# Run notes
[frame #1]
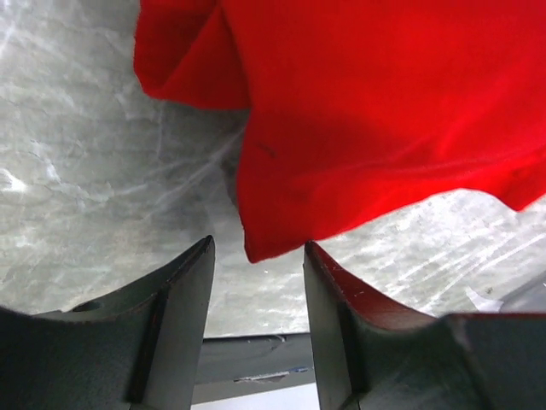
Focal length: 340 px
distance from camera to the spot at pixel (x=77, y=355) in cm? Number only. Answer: 5.1
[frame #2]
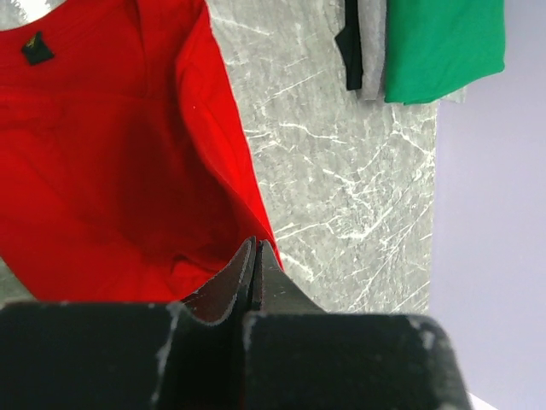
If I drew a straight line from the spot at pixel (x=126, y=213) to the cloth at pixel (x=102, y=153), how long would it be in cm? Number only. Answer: 5.4
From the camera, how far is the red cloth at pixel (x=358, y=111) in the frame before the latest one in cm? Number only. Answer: 11.9
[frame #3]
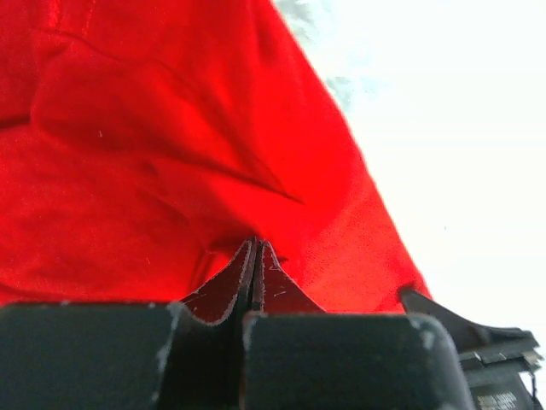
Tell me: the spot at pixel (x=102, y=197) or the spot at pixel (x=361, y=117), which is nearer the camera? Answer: spot at pixel (x=102, y=197)
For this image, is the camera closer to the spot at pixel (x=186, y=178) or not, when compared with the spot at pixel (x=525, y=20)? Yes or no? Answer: Yes
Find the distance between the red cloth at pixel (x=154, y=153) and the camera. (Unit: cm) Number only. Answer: 12.6
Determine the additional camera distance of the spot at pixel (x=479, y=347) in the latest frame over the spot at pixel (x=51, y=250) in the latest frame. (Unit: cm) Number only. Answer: 18.2
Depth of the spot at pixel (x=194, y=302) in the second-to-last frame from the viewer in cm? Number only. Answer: 7.9
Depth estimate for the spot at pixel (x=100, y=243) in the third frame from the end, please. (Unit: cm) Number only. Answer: 13.9
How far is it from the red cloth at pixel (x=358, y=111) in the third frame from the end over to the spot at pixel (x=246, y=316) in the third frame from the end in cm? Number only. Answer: 16.2
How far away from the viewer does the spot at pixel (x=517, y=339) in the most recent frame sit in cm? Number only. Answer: 30.3
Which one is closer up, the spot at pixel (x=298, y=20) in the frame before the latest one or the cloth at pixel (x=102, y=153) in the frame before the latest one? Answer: cloth at pixel (x=102, y=153) in the frame before the latest one
